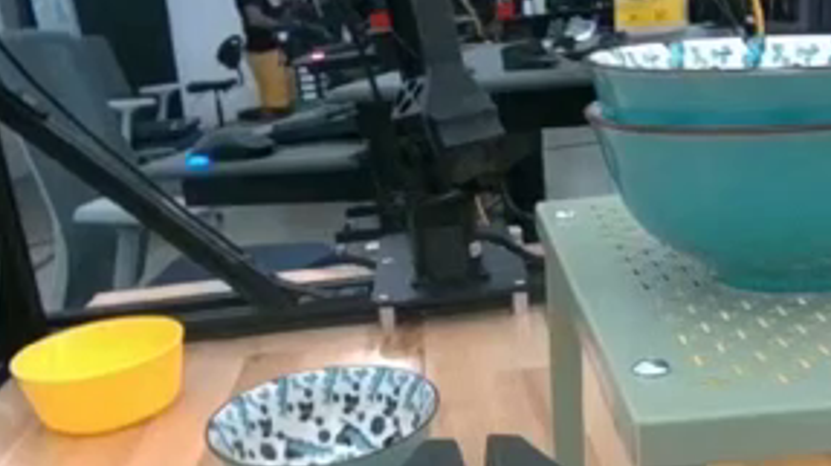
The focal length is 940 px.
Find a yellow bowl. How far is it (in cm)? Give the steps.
Location: (114, 395)
Opposite edges: (25, 392), (181, 361)
Span in the image = √((181 − 25)² + (392 − 361)²) = 159 px
Real span ≈ 10.3 cm
Depth = focal length × real span ÷ span in the image = 940 × 10.3 ÷ 159 = 60.9 cm
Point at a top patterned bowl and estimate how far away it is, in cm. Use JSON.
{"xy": [783, 79], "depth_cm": 22.7}
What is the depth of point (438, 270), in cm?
77.6
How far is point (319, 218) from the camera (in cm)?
124.1
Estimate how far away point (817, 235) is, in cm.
24.9
